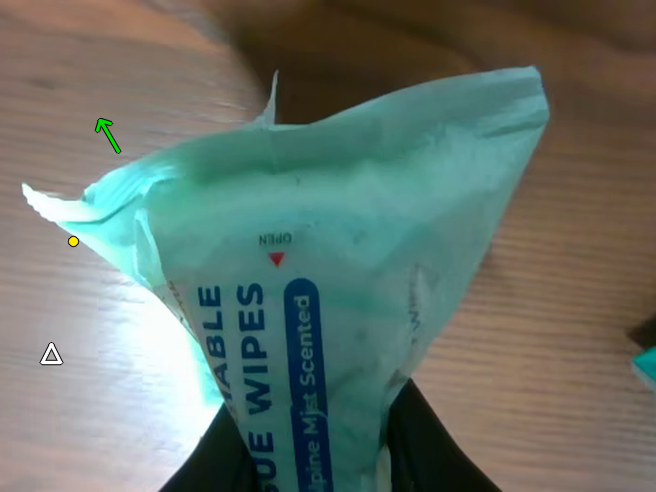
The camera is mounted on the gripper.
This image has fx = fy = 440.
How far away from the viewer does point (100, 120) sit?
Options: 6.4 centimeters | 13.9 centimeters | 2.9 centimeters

13.9 centimeters

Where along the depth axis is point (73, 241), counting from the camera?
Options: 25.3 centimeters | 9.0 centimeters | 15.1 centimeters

15.1 centimeters

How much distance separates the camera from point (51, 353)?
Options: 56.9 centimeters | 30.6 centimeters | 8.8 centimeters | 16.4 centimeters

16.4 centimeters

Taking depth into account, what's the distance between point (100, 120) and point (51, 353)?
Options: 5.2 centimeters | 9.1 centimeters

9.1 centimeters

